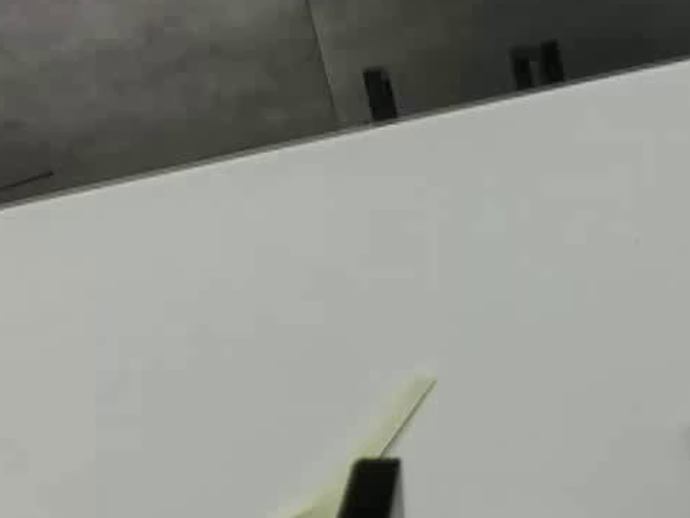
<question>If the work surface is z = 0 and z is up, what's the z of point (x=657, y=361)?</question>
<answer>0.0 cm.</answer>
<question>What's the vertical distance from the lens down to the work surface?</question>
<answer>52.1 cm.</answer>
